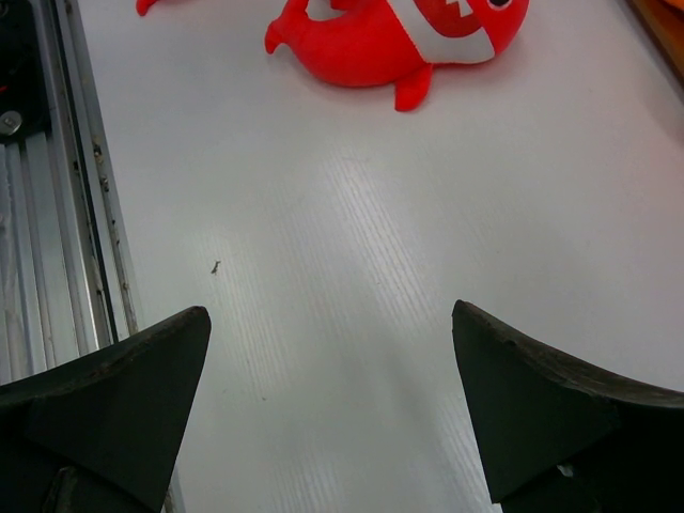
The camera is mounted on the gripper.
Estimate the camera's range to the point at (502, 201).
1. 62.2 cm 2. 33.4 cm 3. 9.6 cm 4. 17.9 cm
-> 2
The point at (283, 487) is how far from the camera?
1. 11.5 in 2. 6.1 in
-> 1
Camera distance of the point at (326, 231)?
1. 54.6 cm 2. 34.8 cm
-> 2
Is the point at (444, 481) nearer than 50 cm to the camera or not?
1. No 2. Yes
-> 2
